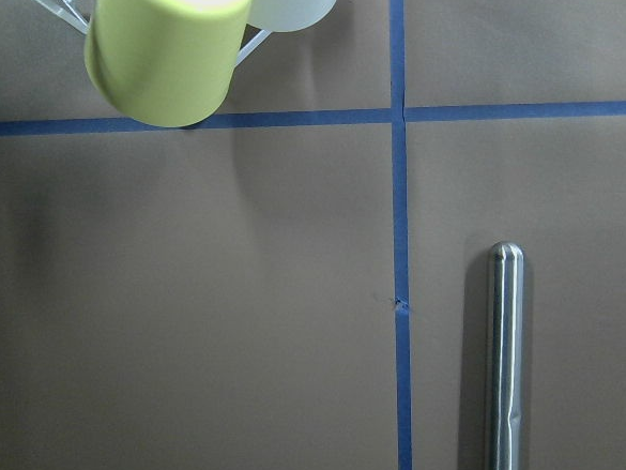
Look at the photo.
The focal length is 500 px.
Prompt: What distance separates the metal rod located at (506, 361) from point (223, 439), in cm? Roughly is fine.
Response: 21

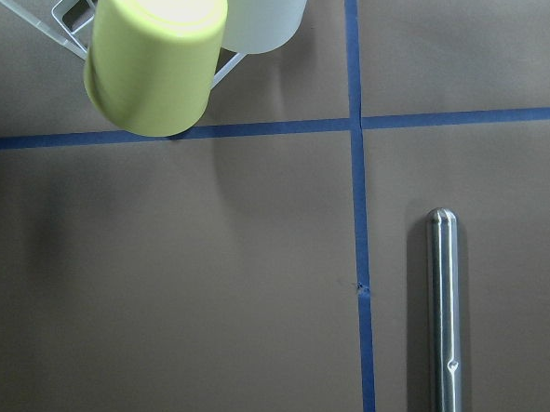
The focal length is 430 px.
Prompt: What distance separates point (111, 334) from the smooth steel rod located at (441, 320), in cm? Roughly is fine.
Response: 26

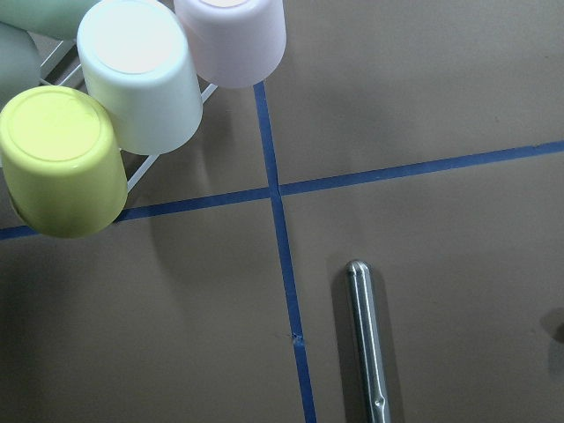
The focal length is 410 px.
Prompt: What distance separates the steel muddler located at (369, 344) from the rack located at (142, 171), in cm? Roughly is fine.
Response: 25

